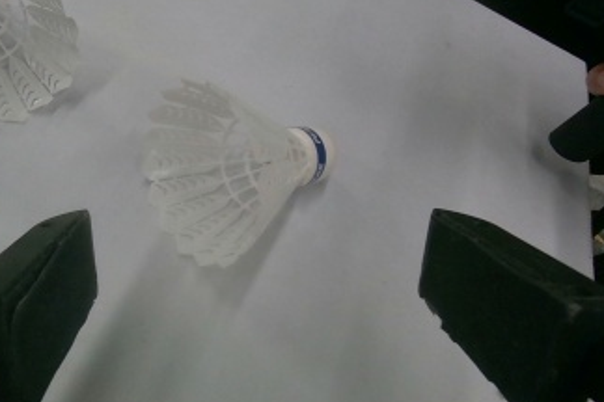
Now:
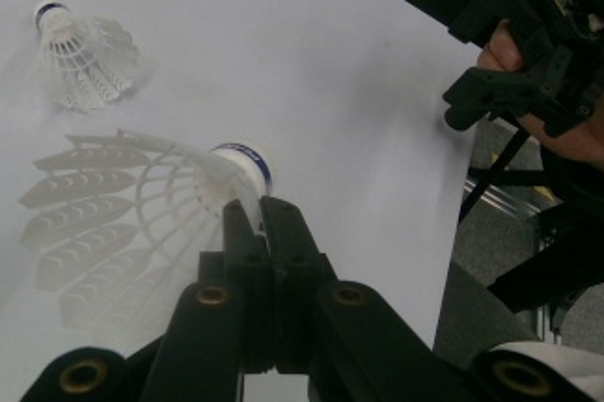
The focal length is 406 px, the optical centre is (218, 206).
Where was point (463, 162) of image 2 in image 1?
[581, 206]
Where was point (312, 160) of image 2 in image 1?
[358, 204]
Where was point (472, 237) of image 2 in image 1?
hidden
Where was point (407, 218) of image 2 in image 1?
hidden
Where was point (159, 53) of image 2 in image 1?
[126, 45]
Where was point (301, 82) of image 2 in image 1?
[335, 90]
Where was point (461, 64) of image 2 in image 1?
[549, 71]
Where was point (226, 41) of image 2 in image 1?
[226, 33]
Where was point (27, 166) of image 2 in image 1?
out of view
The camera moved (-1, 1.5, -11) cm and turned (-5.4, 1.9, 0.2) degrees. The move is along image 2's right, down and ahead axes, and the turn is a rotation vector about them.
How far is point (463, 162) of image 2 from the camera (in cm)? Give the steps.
Match in image 1: (581, 206)
Lens distortion: small
With the camera's turn undone = (581, 206) rotated by (5.4, -1.9, -0.2) degrees = (559, 167)
Disparity in x = 559 - 463 = 96 px
Pixels from centre = 559 - 218 = 341 px
Depth = (focal length · move right - pixels from centre · move ahead) / disparity = (406 · (-1) - 341 · (-11)) / 96 = (-406 - (-3751)) / 96 = 3345 / 96 = 34.8 cm
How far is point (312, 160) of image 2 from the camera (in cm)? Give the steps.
Match in image 1: (358, 204)
Lens distortion: small
With the camera's turn undone = (358, 204) rotated by (5.4, -1.9, -0.2) degrees = (344, 165)
Disparity in x = 344 - 312 = 32 px
Pixels from centre = 344 - 218 = 126 px
Depth = (focal length · move right - pixels from centre · move ahead) / disparity = (406 · (-1) - 126 · (-11)) / 32 = (-406 - (-1386)) / 32 = 980 / 32 = 30.6 cm
